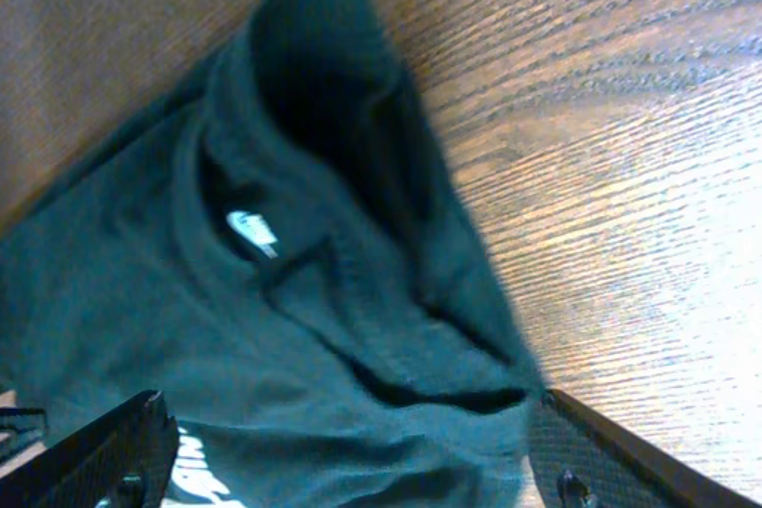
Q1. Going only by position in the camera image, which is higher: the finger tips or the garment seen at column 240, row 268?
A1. The garment seen at column 240, row 268 is higher in the camera image.

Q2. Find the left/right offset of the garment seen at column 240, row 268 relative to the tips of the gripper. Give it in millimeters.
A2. About 40 millimeters to the left.

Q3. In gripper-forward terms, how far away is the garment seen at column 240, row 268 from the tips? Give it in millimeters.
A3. About 84 millimeters along the axis.

